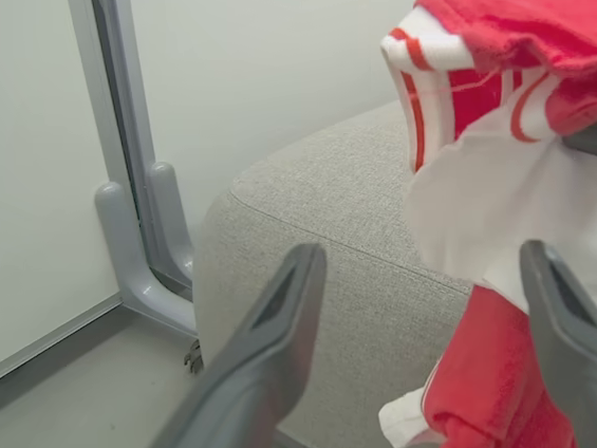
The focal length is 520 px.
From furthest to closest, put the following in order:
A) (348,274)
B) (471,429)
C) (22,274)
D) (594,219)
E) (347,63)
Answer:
(347,63), (22,274), (348,274), (471,429), (594,219)

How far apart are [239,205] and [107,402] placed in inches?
15.65

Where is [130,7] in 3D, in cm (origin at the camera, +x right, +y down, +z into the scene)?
(-19.8, -26.3, 69.3)

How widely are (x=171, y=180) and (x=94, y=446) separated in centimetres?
35.7

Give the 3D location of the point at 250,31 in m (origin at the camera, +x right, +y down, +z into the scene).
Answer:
(-0.069, -0.299, 0.842)

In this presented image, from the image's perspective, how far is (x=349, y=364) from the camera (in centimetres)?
41.1

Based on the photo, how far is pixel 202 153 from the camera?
85.3 centimetres

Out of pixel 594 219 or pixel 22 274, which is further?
pixel 22 274

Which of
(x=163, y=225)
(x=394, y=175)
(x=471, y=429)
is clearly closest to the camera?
(x=471, y=429)

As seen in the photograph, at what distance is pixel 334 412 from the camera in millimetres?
449

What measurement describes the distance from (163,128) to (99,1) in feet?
0.584

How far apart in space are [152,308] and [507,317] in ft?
2.264

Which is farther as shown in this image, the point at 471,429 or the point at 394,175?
the point at 394,175

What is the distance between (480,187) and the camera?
14.9 cm

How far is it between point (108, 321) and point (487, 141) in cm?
83.5

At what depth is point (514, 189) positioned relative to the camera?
151 mm

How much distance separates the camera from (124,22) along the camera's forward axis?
0.692m

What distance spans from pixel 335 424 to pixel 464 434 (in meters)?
0.289

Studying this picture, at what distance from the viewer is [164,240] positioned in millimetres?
838

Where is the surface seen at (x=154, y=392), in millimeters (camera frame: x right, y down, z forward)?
(-183, 223, 752)

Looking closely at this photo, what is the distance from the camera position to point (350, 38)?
102.7 centimetres

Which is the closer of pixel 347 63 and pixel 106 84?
pixel 106 84

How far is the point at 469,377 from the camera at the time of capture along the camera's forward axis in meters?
0.182
